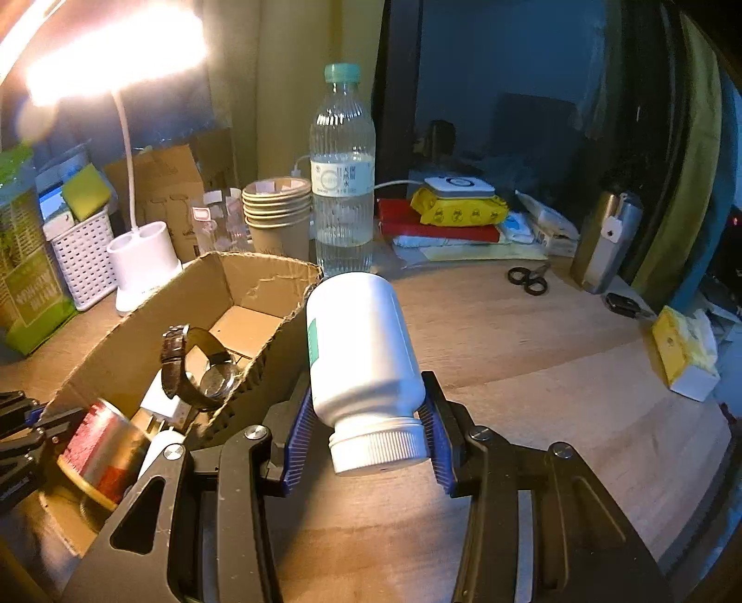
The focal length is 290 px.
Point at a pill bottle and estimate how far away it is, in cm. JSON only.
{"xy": [360, 353], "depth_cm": 9.5}
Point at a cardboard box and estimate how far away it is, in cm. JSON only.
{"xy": [274, 297], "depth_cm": 25.6}
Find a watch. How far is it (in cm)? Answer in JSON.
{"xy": [195, 367], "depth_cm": 21.5}
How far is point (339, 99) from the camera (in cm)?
20.7
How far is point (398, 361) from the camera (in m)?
0.095
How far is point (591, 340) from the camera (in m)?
0.257
